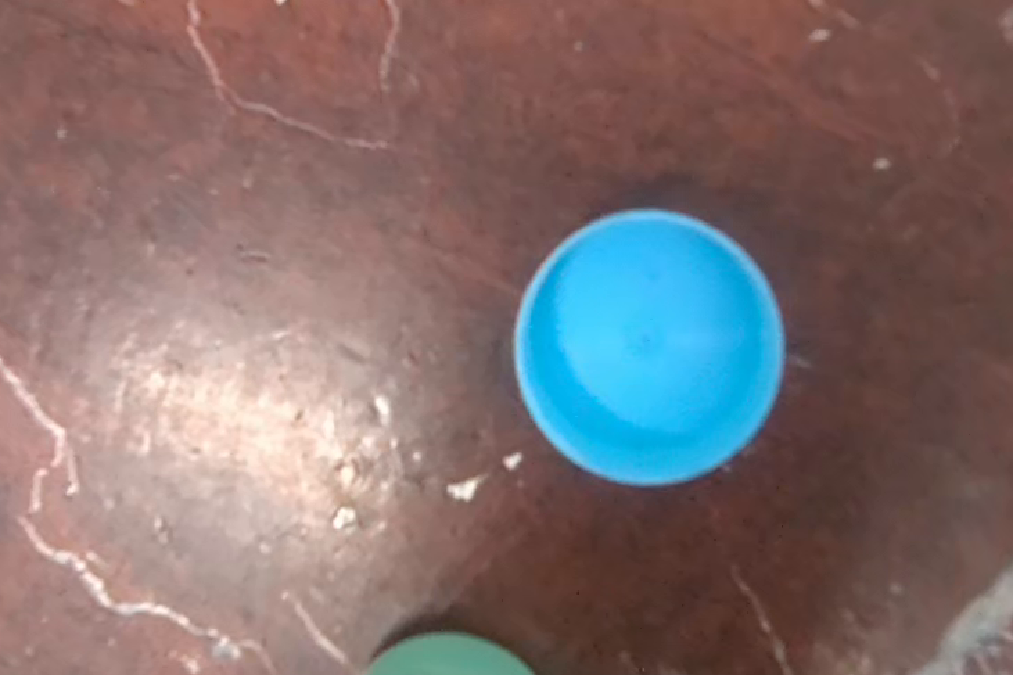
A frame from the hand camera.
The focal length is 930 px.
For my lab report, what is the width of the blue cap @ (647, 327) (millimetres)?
Approx. 27 millimetres.
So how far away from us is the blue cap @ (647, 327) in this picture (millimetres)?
Approx. 101 millimetres.
